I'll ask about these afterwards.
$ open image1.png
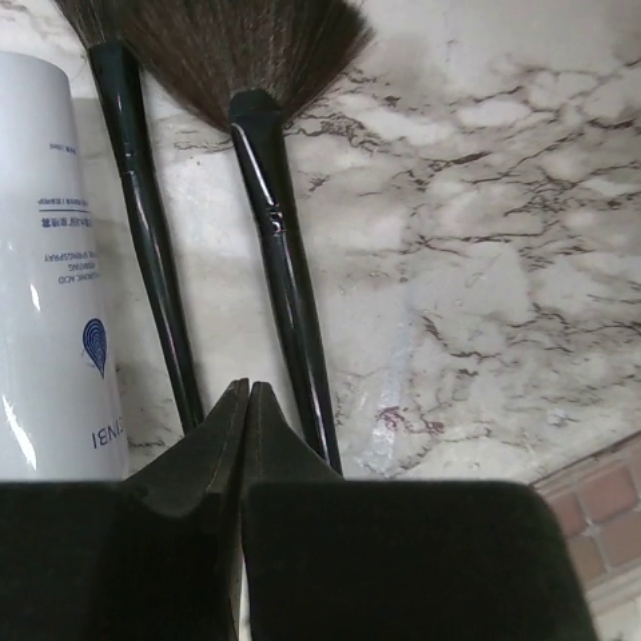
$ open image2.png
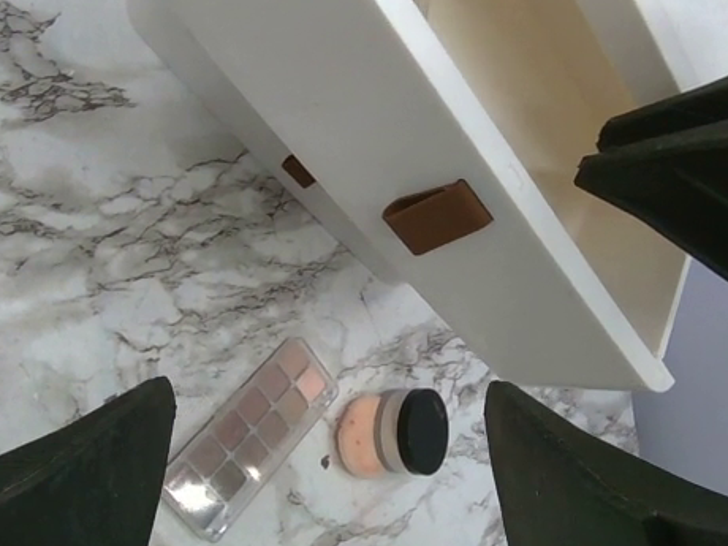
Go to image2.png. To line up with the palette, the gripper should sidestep left.
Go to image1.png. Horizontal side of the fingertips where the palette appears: right
